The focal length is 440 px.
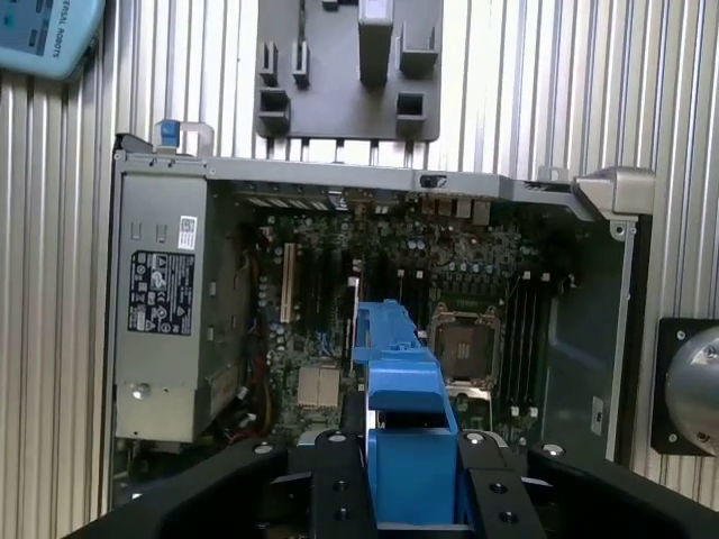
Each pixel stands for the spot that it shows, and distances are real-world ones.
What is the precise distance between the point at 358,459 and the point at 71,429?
0.57 m

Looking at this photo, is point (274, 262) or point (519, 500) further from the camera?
point (274, 262)

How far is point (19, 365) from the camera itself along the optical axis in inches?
20.35

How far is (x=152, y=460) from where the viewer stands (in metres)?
0.39

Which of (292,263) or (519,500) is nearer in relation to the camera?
(519,500)

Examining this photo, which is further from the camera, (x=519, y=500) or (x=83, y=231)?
(x=83, y=231)

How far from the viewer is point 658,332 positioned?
1.639ft

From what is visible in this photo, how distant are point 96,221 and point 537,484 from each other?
55.0cm

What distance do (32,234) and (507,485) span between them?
1.968ft

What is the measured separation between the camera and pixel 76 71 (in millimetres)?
502

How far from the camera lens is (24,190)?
20.03 inches

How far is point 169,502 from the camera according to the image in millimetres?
78

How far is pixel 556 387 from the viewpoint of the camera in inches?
17.42

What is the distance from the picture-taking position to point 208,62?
19.70 inches

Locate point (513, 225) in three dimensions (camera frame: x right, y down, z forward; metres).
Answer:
(0.166, -0.051, 0.479)

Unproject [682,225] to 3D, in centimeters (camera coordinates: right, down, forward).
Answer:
(37.0, -5.4, 50.2)

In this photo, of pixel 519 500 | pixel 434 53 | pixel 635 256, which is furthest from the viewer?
pixel 434 53

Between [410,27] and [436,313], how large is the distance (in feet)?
1.05

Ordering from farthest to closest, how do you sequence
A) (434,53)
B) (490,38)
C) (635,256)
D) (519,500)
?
(490,38) → (434,53) → (635,256) → (519,500)

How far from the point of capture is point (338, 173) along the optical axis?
33.2 centimetres

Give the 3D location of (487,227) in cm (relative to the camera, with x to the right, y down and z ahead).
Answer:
(13.7, -4.9, 48.0)

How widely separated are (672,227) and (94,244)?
67.0cm

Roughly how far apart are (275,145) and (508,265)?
294 mm
